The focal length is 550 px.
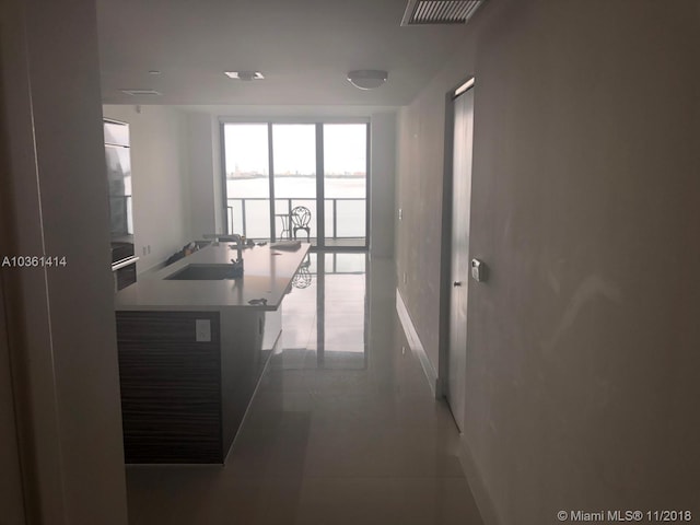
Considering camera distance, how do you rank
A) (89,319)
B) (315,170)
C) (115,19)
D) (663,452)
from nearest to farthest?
(89,319)
(663,452)
(115,19)
(315,170)

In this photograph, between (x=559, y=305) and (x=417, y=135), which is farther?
(x=417, y=135)

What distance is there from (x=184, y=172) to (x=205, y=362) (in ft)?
25.2

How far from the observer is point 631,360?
1.20 m

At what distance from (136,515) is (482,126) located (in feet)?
7.78

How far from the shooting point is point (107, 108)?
670 centimetres

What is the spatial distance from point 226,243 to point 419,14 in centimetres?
393

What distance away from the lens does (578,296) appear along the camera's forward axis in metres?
1.50

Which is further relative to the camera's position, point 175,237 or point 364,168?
point 364,168

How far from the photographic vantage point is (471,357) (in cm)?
279

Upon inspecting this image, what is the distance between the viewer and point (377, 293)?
7.19 m

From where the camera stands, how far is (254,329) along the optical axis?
3.91 metres

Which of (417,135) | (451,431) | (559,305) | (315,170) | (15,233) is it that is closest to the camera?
(15,233)

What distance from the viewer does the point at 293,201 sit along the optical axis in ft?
36.8

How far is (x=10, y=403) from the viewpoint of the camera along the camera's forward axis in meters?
0.71

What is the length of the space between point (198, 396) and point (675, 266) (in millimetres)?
2453

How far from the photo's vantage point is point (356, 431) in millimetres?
3270

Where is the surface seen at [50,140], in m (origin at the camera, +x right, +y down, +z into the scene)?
(-0.43, -0.17, 0.79)

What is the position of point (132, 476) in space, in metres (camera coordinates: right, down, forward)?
(-1.12, 1.10, 2.84)

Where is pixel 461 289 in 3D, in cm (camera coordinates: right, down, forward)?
(66, 16, 326)

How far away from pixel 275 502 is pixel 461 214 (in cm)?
187

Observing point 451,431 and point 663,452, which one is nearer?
point 663,452

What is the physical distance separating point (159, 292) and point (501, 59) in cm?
217
